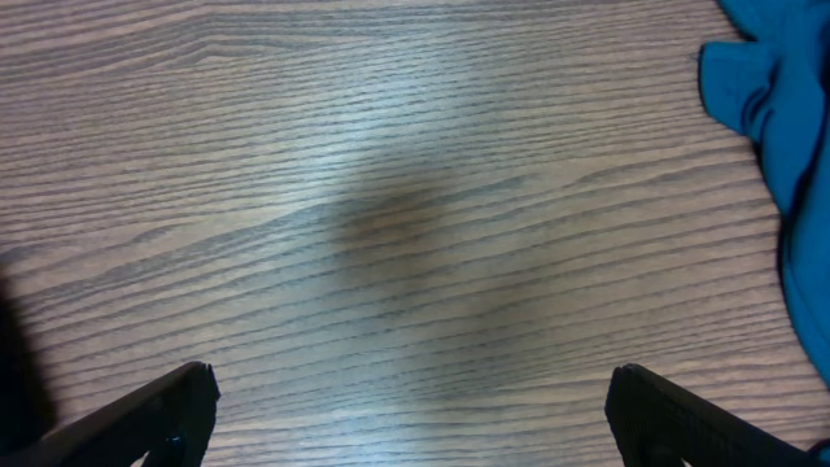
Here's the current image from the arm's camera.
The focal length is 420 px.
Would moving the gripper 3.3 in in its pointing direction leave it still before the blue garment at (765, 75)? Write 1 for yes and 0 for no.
1
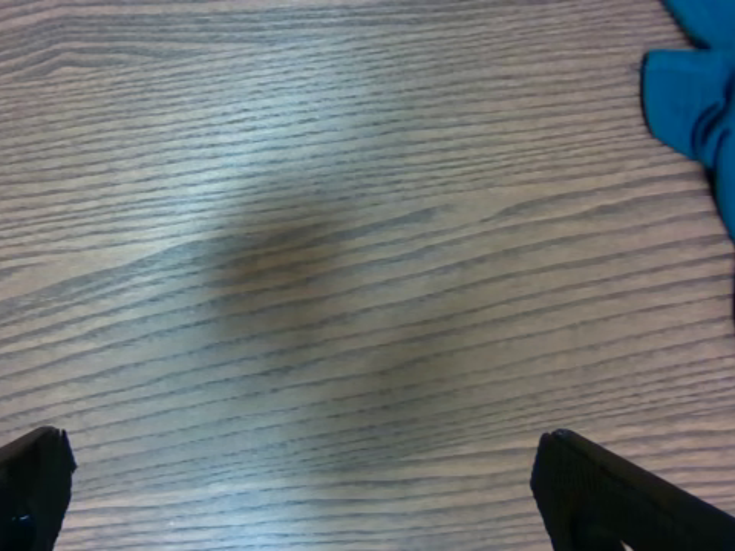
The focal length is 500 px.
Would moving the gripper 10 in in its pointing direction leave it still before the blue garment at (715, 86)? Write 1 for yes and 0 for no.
0
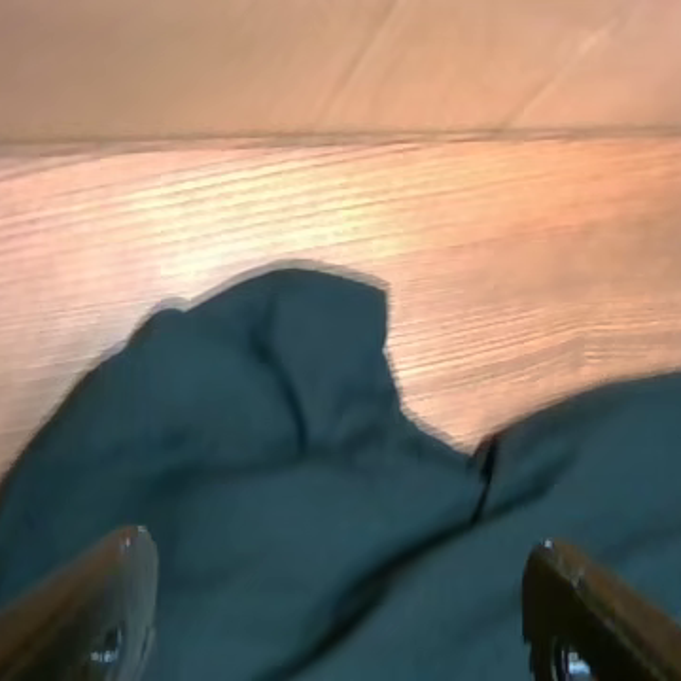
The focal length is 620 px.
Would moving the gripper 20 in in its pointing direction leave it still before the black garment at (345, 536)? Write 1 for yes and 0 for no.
0
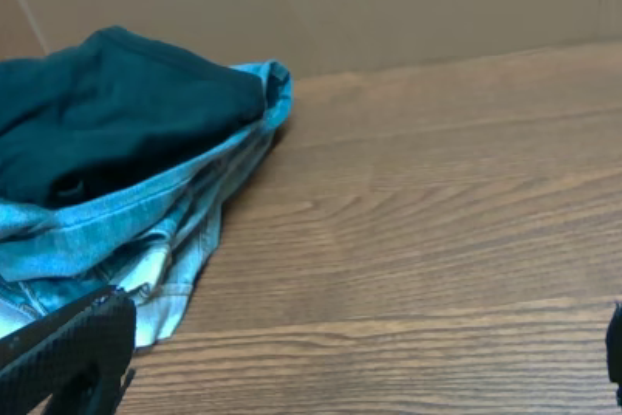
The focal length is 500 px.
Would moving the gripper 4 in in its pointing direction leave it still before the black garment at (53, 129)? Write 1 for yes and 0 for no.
1
